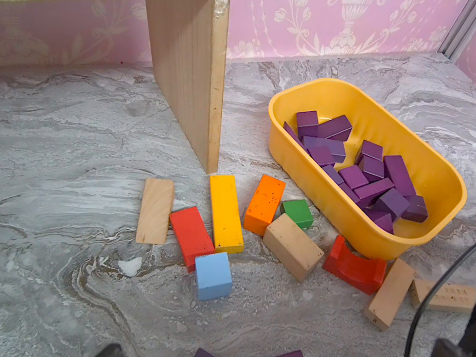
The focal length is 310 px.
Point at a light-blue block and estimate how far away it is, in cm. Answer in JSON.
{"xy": [213, 266], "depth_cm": 28.7}
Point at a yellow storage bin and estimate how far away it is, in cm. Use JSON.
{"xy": [333, 97], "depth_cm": 46.8}
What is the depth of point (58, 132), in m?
0.380
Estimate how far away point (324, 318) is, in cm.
30.8
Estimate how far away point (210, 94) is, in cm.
30.2
